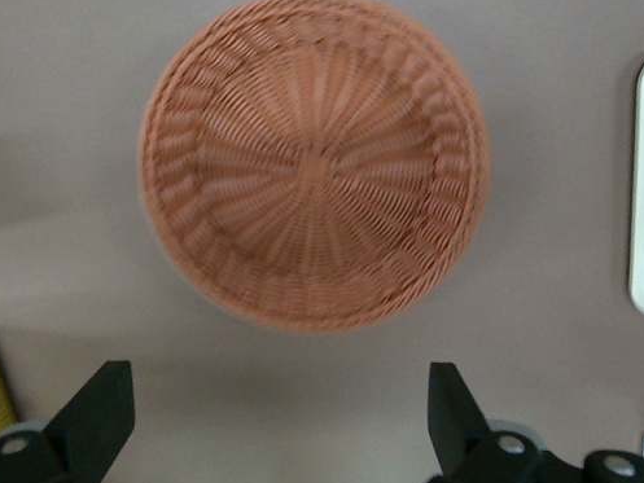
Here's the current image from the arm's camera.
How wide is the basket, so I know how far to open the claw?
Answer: 289 mm
